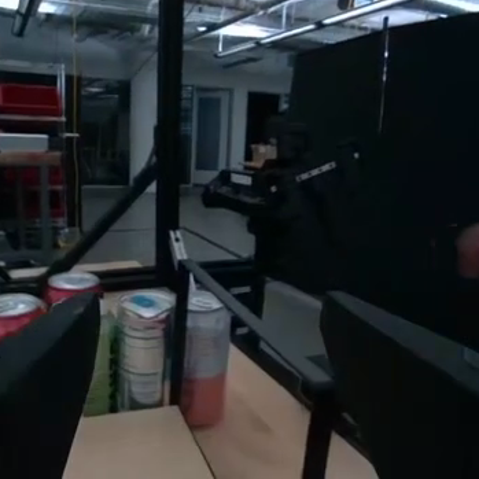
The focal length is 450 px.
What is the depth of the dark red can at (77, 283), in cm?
48.5
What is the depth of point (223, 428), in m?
0.44
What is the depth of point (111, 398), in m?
0.42
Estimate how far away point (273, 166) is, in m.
0.90
